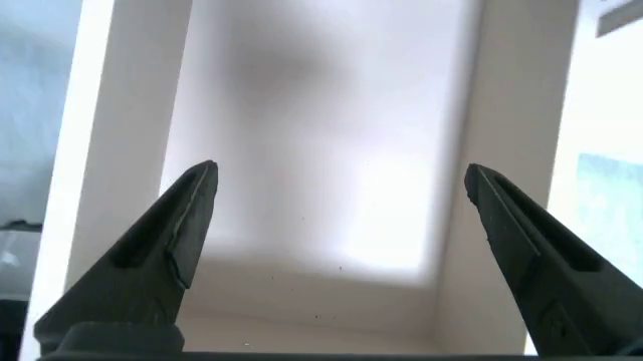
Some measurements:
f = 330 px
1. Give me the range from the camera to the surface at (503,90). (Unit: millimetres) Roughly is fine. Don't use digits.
Three hundred one millimetres
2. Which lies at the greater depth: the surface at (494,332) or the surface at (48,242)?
The surface at (494,332)
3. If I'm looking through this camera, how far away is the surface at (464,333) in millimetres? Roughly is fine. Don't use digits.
Three hundred fourteen millimetres
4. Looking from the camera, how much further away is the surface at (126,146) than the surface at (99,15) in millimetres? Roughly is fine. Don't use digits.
Thirty-six millimetres
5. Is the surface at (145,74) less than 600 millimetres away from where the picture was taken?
Yes
